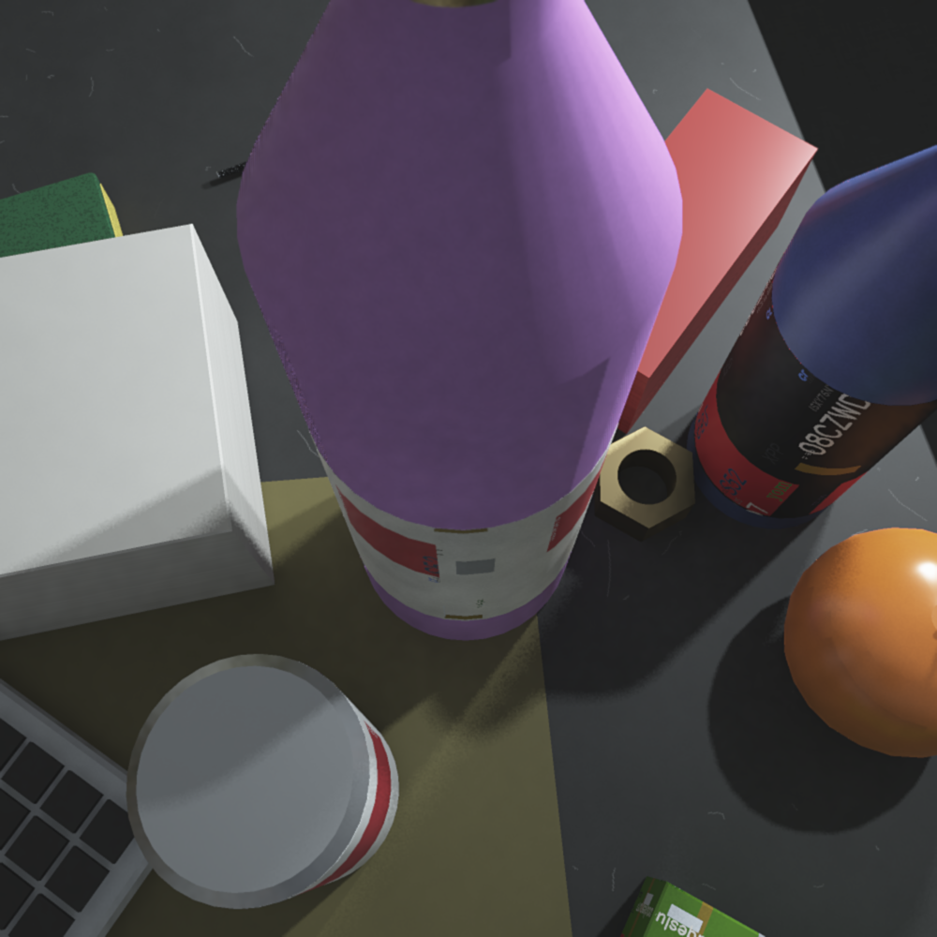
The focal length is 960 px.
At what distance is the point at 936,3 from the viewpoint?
168.4 cm

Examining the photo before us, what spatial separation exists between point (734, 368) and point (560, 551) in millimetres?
95

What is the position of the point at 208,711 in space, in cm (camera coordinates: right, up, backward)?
(-7.1, -6.7, -26.4)

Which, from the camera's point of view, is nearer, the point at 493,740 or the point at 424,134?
the point at 424,134

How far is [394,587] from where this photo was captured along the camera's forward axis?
0.34 meters

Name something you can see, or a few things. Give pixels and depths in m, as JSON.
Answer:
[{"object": "can", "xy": [258, 783], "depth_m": 0.257}]

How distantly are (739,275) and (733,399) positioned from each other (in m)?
0.11

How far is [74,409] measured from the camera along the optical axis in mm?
344

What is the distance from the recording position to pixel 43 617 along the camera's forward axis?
0.38 metres

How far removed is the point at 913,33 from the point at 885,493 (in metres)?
1.57

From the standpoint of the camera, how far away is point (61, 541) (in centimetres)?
32.6

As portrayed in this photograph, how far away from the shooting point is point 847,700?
33.1 centimetres

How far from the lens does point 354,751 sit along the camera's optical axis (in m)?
0.26

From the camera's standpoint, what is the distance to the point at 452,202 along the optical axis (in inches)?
5.86

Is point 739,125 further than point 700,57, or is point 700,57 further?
point 700,57

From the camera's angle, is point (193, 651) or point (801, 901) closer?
point (801, 901)

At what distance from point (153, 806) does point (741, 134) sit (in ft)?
1.13

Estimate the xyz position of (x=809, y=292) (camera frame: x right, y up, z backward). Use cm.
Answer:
(9.8, 5.1, -27.7)
